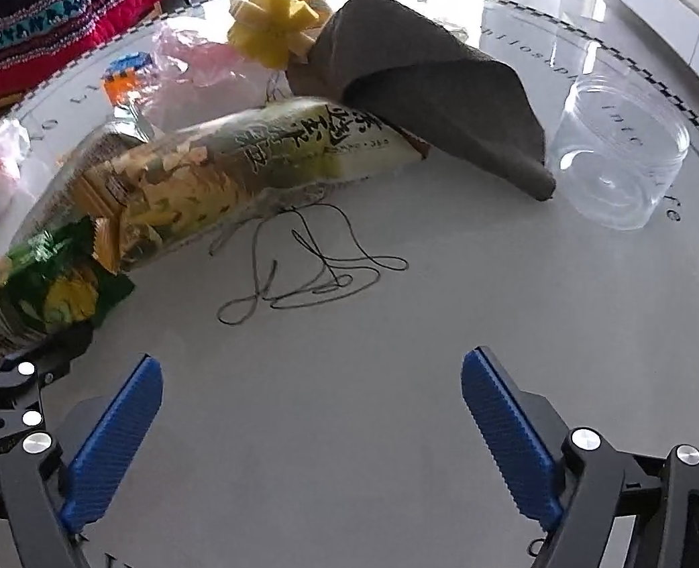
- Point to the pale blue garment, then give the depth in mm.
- There isn't a pale blue garment in this view.
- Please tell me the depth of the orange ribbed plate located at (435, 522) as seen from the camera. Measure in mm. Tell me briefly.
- I'd need a view that shows the orange ribbed plate, and this one doesn't.
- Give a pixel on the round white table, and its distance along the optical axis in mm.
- (378, 398), 163 mm
